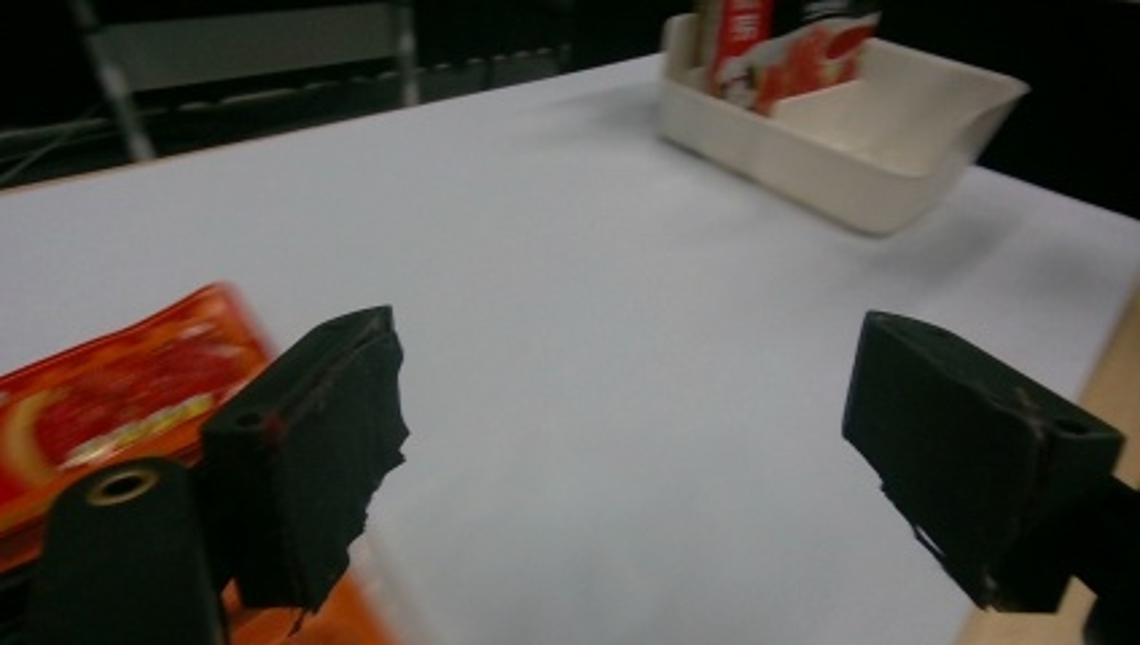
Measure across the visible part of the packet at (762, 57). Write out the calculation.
Physical size ≈ 12.3 cm
Endpoints: (703, 57), (856, 57)
Size in the image = 856 - 703 = 153 px
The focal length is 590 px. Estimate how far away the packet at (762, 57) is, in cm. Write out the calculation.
Depth = focal length * physical size / size in the image = 590 * 12.3 / 153 = 47.4 cm
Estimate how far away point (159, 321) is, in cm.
25.2
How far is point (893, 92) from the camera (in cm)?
46.7
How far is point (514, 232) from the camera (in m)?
0.37
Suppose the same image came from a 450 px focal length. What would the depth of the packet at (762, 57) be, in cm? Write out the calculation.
Depth = focal length * physical size / size in the image = 450 * 12.3 / 153 = 36.2 cm
